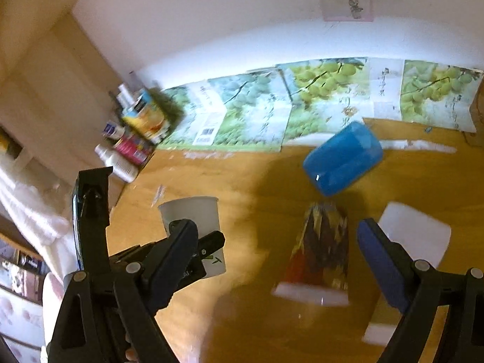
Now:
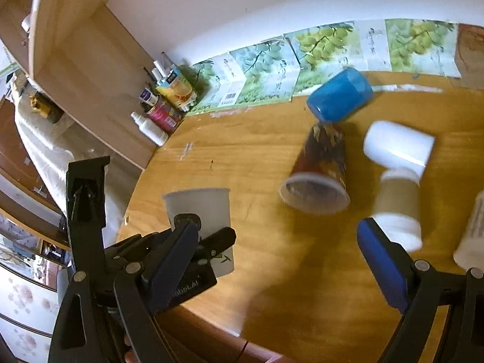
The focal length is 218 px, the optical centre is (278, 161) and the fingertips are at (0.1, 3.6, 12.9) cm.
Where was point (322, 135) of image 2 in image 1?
[325, 228]
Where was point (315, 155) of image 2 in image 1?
[316, 258]
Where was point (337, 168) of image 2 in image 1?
[341, 273]
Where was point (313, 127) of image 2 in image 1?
[312, 211]
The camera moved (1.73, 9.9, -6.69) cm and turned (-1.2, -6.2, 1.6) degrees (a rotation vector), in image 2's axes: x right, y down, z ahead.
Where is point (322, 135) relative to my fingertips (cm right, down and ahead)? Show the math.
In image 1: (325, 228)
Lens distortion: small
Corrected for the turn = (325, 228) rotated by (1.2, 6.2, -1.6) degrees = (352, 223)
Disparity in y = 223 − 135 = 88 px
Pixels from centre = 223 − 161 = 62 px
Depth = (focal length × move down − pixels from centre × move ahead) / disparity = (218 × 9.9 − 62 × (-6.69)) / 88 = (2158.2 − (-414.78)) / 88 = 2572.98 / 88 = 29.2 cm
Right of the camera = (x − centre x) × depth / focal length = (322 − 278) × 29.2 / 218 = 5.9 cm
Down from the camera = (y − centre y) × depth / focal length = (135 − 161) × 29.2 / 218 = -3.5 cm
Offset = (right, down, depth) − fingertips = (5.9, -3.5, 29.2) − (0.1, 3.6, 12.9) = (5.8, -7.1, 16.3) cm
Is that point where the fingertips would close? no
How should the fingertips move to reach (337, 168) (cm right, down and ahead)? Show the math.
In image 1: (341, 273)
Lens distortion: too large to triangulate
Depth by eye ≈ 25.4 cm
Right of the camera ≈ 7.0 cm
Down from the camera ≈ 0.9 cm
Offset = (right, down, depth) − fingertips = (7.0, 0.9, 25.4) − (0.1, 3.6, 12.9) = (6.9, -2.7, 12.5) cm
Is that point where the fingertips would close? no
